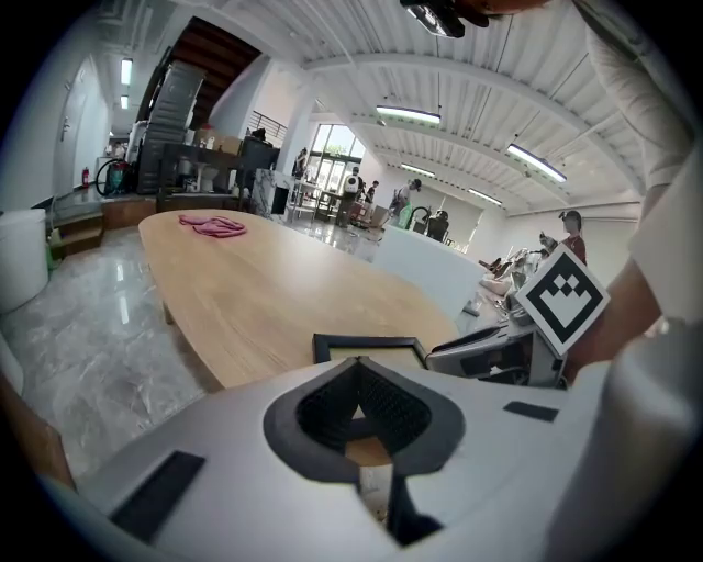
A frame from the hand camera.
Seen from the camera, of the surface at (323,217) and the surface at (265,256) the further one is the surface at (323,217).
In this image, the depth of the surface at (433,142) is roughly 3.05 m.
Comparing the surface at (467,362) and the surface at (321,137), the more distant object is the surface at (321,137).
